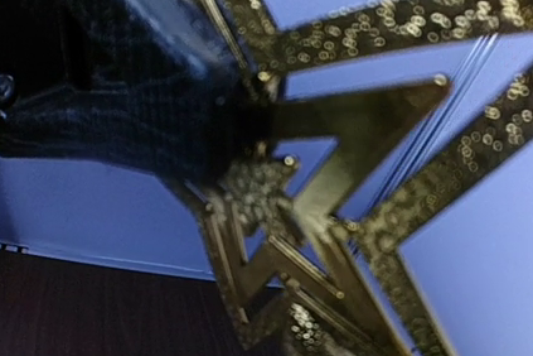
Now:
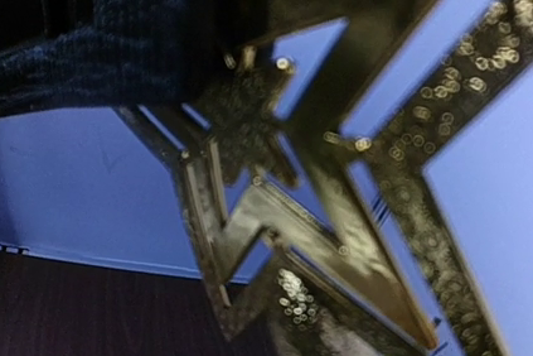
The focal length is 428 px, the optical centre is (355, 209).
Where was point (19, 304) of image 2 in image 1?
[19, 303]
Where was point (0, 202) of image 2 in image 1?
[0, 201]
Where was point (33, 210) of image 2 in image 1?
[32, 209]
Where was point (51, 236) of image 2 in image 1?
[50, 235]
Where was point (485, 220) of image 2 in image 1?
[480, 226]
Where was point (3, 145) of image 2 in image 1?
hidden
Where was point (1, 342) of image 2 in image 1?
[2, 341]
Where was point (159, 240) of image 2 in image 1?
[157, 240]
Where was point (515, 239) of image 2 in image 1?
[509, 246]
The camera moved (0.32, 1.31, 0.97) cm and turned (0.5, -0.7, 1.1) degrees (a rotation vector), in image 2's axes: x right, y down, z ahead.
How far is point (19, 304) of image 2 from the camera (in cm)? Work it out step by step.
Same point in image 1: (19, 303)
Lens distortion: too large to triangulate
Depth by eye ≈ 45.7 cm
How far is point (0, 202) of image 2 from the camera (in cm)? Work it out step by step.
Same point in image 1: (0, 201)
Lens distortion: too large to triangulate
Depth by eye ≈ 52.5 cm
